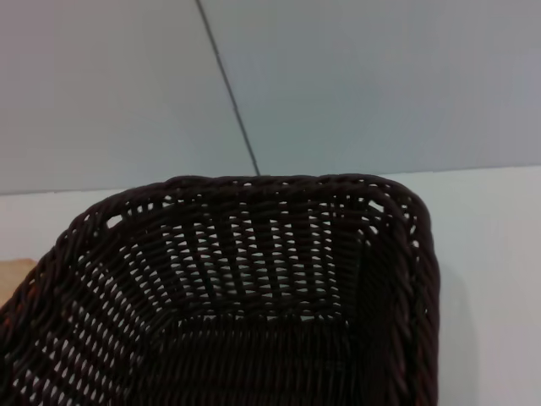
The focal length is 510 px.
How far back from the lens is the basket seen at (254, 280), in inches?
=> 15.6
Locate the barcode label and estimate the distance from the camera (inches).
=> Can't see any barcode label
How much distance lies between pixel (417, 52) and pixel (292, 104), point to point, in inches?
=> 4.1
